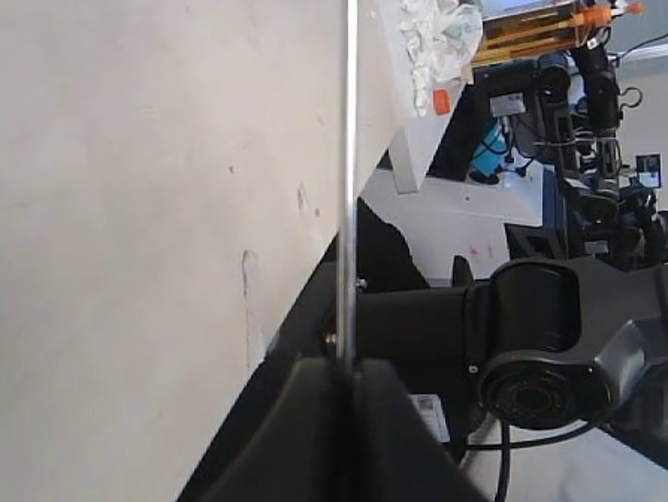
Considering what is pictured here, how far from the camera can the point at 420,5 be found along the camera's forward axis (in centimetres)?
90.0

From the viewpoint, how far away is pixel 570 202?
154.5 cm

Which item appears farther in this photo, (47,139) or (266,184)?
(266,184)

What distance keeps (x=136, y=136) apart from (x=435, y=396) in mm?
241

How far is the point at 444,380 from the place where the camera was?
45.0 cm

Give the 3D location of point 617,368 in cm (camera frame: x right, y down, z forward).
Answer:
(14.6, 6.0, 38.2)

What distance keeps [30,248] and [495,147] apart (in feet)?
4.393

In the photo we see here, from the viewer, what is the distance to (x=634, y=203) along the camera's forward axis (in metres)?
1.923

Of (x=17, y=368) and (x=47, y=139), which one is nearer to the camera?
(x=17, y=368)

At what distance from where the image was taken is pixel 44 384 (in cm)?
27.0

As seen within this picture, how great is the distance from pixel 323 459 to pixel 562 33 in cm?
121.3

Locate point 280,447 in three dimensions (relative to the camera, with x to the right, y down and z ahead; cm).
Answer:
(-0.6, 2.3, 8.8)

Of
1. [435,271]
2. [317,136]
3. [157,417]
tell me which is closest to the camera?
[157,417]

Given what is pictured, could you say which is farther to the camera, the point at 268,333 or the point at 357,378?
the point at 268,333

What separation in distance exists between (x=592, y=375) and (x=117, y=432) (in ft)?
0.772

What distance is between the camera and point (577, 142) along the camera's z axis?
142.1 cm

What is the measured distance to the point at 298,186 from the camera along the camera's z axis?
0.514 meters

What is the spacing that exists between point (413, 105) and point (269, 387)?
0.536 metres

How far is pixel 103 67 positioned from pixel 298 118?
220 mm

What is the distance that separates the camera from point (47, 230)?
28.0 cm

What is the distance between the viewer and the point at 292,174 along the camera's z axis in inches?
19.89

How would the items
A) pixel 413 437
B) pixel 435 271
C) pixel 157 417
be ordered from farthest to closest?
pixel 435 271 → pixel 157 417 → pixel 413 437

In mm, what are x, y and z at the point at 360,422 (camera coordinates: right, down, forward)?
(3, 22, 96)
